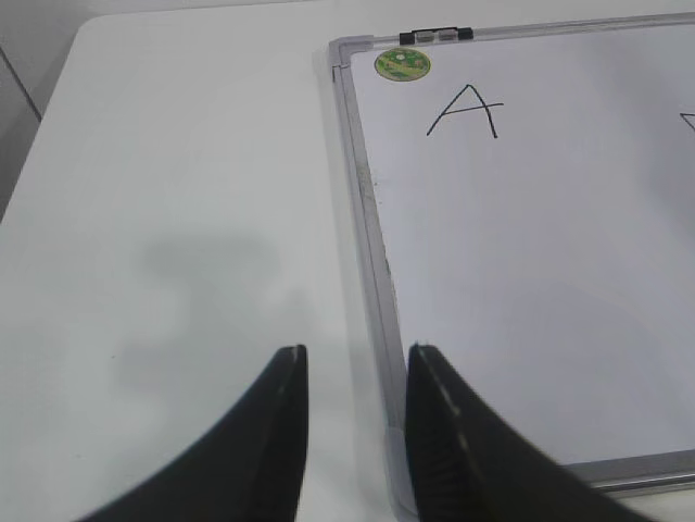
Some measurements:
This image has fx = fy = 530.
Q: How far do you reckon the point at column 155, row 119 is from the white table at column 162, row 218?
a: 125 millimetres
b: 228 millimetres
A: a
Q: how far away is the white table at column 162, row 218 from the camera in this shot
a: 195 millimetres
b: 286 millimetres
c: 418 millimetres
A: c
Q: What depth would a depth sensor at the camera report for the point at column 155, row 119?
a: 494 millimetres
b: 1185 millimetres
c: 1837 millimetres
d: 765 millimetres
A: a
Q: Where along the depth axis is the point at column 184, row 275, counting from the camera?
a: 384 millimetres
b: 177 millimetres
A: a
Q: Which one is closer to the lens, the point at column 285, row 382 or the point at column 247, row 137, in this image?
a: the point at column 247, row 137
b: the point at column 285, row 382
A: b
